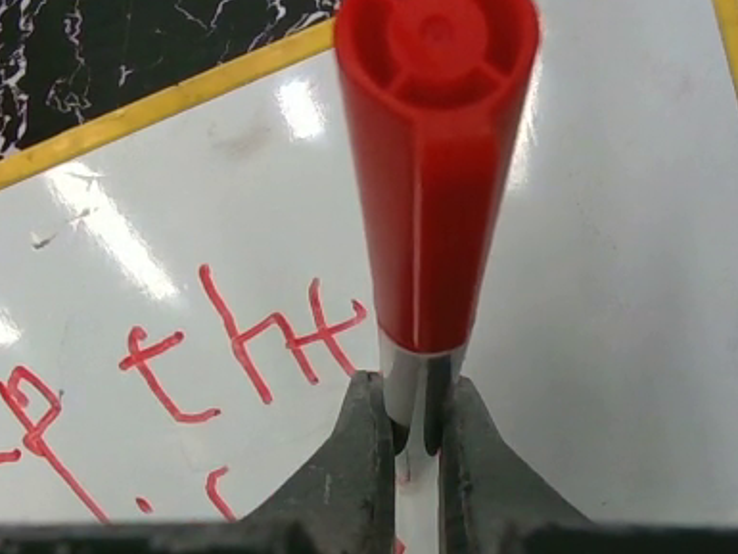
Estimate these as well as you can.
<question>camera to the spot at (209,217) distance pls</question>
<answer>The depth is 17.9 centimetres.</answer>
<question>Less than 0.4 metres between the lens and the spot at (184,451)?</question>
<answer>yes</answer>
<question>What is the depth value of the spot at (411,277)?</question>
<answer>Approximately 7.1 centimetres.</answer>
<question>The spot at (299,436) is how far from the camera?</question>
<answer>Its depth is about 19.3 centimetres.</answer>
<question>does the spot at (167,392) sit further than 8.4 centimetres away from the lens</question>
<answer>yes</answer>
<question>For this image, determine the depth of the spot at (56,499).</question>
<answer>The camera is 20.0 centimetres from the spot at (56,499).</answer>
